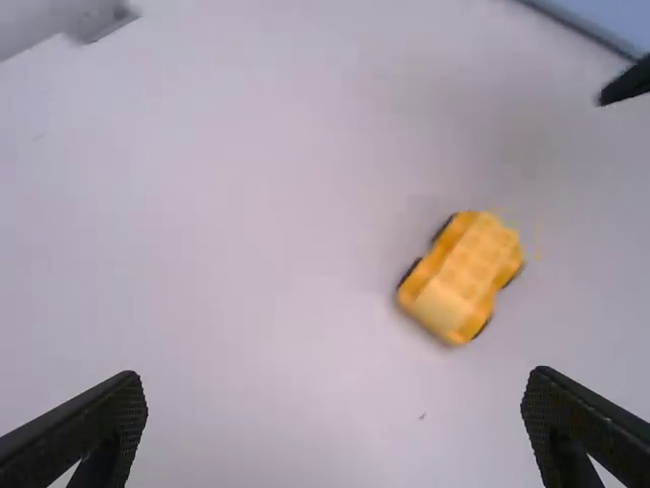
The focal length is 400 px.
Input: Does the hand's line of travel pass the car near x=450, y=287 at a distance of 5 cm or less?
Output: no
Input: how far is the car near x=450, y=287 in front of gripper along the direction its pointing
No need to be exact. Answer in a sentence.
Output: Only counting the approach direction, the car near x=450, y=287 is forward of the fingertip plane by 14 cm.
